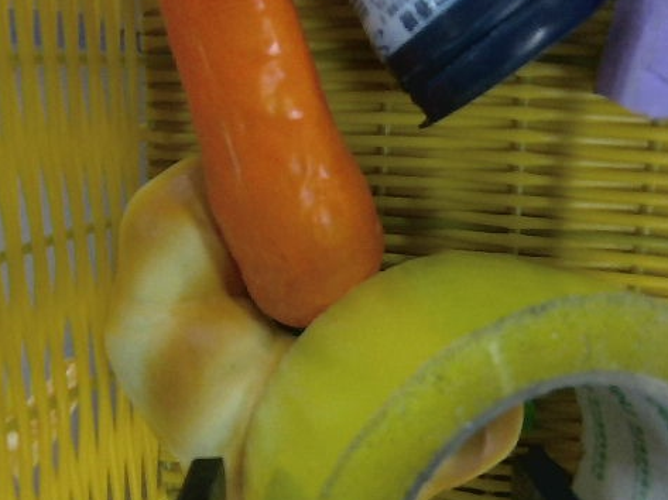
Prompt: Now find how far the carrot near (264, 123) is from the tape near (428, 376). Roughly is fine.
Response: 0.06 meters

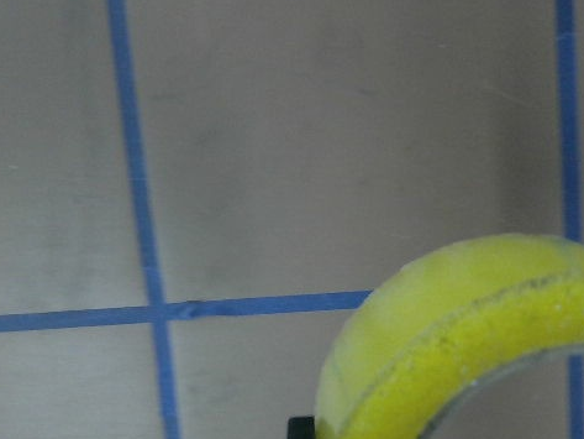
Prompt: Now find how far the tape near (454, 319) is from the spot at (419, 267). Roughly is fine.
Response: 0.03 meters

